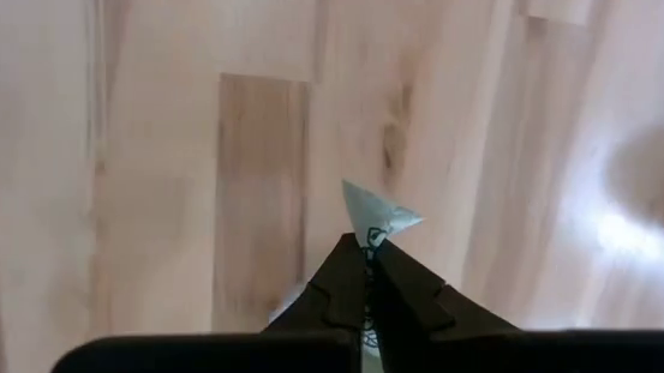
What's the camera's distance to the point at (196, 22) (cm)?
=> 15.3 centimeters.
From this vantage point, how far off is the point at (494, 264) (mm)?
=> 217 millimeters.
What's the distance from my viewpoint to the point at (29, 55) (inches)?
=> 5.7 inches.
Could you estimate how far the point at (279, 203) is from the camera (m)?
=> 0.180 meters.
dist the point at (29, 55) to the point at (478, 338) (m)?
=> 0.177 meters.
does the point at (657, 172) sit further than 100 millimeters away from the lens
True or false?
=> True.
